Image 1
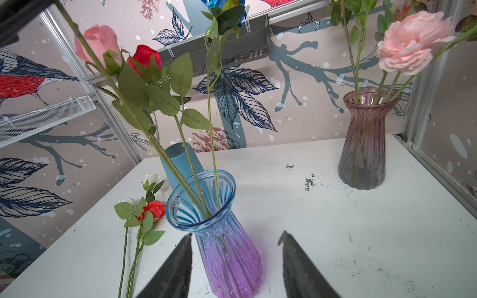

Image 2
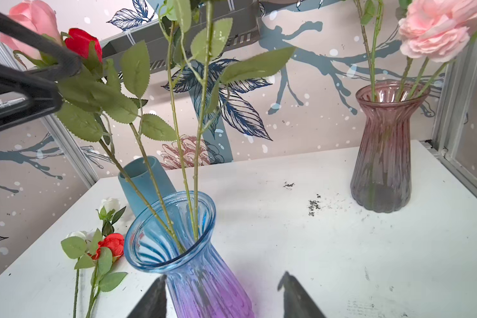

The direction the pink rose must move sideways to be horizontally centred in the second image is left.
